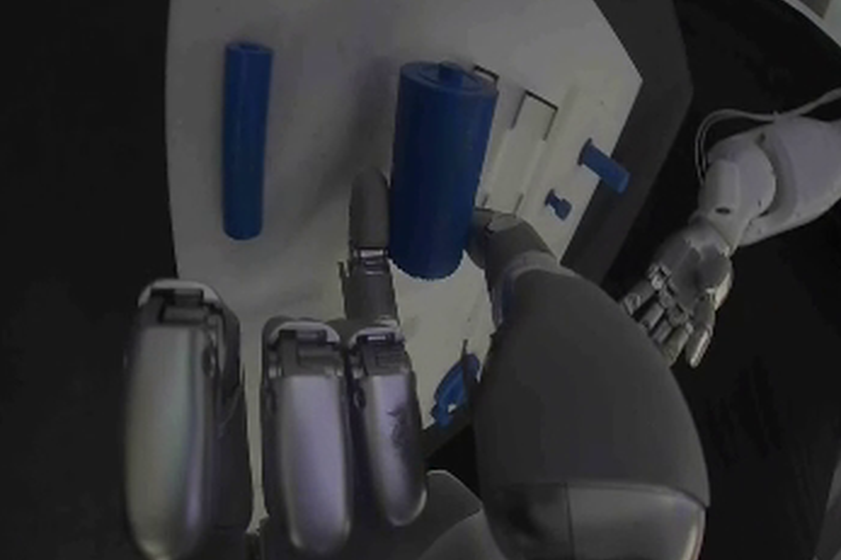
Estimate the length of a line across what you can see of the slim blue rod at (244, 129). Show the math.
Real span: about 5.2 cm
Edges: (239, 239), (249, 42)
Apparent span = sqrt((249 - 239)^2 + (239 - 42)^2) = 197 px
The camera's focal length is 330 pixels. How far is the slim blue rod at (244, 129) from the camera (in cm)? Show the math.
Distance = focal length * real span / apparent span = 330 * 5.2 / 197 = 8.7 cm
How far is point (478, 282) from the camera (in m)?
0.27
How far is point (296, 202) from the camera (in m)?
0.13
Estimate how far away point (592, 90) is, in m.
0.23
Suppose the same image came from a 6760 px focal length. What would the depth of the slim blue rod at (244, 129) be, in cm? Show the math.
Distance = focal length * real span / apparent span = 6760 * 5.2 / 197 = 178.4 cm
